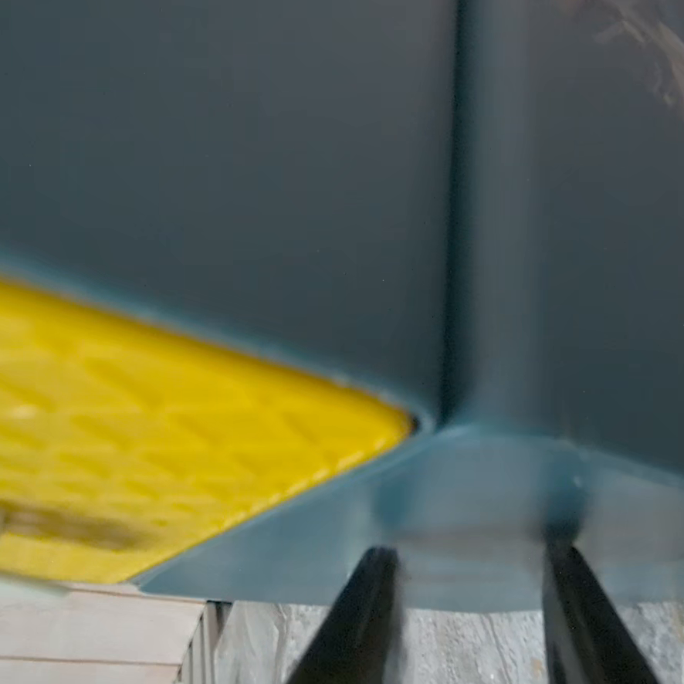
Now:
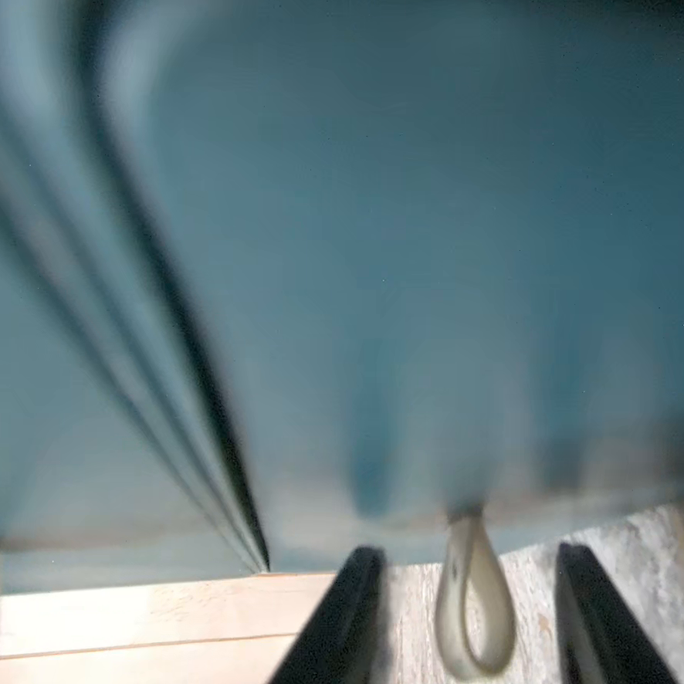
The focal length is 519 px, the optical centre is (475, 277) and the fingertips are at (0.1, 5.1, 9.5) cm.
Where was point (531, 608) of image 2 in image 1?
[523, 653]
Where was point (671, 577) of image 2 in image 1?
[664, 640]
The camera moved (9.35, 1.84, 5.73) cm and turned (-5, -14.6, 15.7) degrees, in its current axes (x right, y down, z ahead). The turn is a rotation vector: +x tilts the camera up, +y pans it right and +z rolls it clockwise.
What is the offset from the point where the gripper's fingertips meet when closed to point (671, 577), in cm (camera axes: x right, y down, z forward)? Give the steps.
Match in image 1: (664, 640)
Lens distortion: small
Corrected for the turn = (664, 640) rotated by (5, 14.6, -15.7) degrees = (917, 540)
Disparity in x = 917 - 671 = 246 px
Pixels from centre = 917 - 475 = 442 px
Depth = (focal length * move right - pixels from centre * move ahead) / disparity = (519 * 9.35 - 442 * 5.73) / 246 = (4852.65 - 2532.66) / 246 = 2319.99 / 246 = 9.4 cm
Right of the camera ~ 3.6 cm
Down from the camera ~ 5.1 cm
From the fingertips = (right, down, depth) - fingertips = (3.6, 5.1, 9.4) - (0.1, 5.1, 9.5) = (3.5, 0.0, -0.1) cm
Is that point where the fingertips would close? maybe
